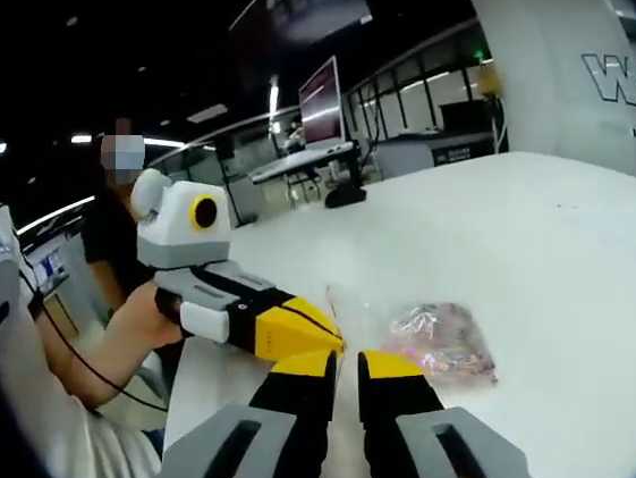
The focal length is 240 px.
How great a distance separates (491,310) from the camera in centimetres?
15.6

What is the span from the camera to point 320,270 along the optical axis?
11.84 inches

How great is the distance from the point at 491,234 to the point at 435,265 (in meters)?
0.11

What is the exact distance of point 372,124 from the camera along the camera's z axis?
4877 mm

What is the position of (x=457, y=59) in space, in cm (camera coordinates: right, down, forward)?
(198.0, -267.8, 234.0)

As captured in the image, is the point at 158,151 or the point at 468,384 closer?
the point at 468,384

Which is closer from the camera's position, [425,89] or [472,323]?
[472,323]

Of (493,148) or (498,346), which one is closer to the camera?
(498,346)

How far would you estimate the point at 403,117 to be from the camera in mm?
4026

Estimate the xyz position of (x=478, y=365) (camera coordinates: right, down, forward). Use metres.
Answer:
(0.107, 0.086, 0.119)

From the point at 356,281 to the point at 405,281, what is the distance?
0.05m

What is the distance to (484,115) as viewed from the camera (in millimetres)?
1848

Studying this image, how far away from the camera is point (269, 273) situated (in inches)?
13.09

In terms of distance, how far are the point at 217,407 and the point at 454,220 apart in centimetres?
37.8

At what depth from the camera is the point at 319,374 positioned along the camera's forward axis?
8.5 centimetres

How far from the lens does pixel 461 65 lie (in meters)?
2.34

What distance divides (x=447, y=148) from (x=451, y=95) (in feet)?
6.25

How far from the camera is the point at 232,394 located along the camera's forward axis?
15.8cm

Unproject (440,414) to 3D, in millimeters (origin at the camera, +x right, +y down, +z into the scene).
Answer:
(32, 48, 45)

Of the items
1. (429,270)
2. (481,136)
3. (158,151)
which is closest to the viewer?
(429,270)

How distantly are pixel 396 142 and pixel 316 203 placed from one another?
212.4 centimetres

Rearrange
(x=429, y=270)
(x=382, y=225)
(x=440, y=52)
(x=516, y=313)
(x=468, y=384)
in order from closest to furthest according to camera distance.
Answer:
1. (x=468, y=384)
2. (x=516, y=313)
3. (x=429, y=270)
4. (x=382, y=225)
5. (x=440, y=52)

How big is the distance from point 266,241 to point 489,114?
2.61 metres
